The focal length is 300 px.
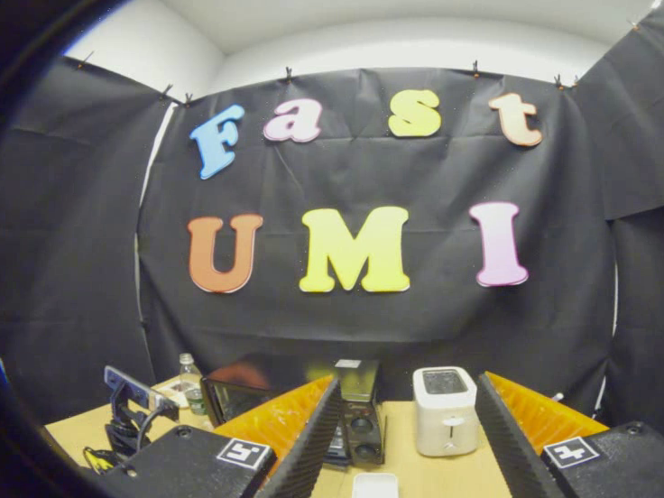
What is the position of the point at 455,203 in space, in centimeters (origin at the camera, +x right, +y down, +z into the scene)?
(38.8, -17.2, 85.9)

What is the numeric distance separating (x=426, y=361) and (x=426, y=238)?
1.446ft

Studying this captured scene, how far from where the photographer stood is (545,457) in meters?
0.044

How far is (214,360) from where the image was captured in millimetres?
972

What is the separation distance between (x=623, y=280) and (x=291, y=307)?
1.142 metres

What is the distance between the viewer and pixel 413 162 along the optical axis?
917 mm

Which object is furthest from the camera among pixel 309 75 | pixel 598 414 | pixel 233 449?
pixel 309 75

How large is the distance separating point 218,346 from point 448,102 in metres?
1.360

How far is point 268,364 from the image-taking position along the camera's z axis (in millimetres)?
601

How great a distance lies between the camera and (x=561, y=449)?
0.043 meters

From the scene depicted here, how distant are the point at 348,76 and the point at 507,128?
2.222ft

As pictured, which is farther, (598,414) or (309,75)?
(309,75)

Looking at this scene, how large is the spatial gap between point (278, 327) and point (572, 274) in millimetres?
1015

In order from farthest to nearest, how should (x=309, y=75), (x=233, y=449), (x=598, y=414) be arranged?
(x=309, y=75), (x=598, y=414), (x=233, y=449)

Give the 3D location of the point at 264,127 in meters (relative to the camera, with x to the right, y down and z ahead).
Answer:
(-0.292, -0.540, 1.040)

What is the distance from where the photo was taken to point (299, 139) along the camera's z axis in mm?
1007

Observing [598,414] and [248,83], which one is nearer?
[598,414]

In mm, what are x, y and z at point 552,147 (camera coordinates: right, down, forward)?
(762, -447, 760)

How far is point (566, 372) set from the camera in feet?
2.102

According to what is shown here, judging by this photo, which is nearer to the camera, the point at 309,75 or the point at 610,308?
the point at 610,308

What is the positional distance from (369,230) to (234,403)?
2.272ft

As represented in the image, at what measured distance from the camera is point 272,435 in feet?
0.280

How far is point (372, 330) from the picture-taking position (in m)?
0.859
